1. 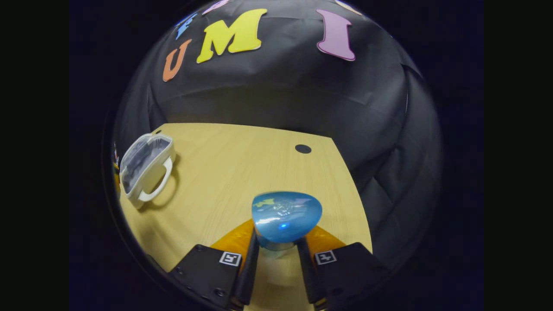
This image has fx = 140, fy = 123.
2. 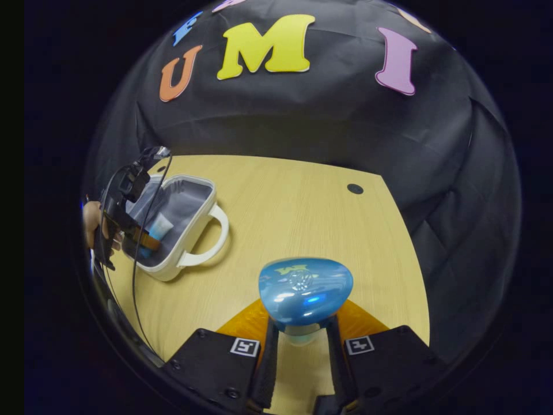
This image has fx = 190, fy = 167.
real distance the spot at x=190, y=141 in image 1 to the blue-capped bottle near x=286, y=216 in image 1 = 54 cm
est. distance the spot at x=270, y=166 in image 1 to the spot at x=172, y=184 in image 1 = 28 cm
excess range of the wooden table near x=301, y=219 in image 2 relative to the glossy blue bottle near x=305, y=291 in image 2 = 38 cm
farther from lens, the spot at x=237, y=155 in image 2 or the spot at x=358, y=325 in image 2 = the spot at x=237, y=155 in image 2
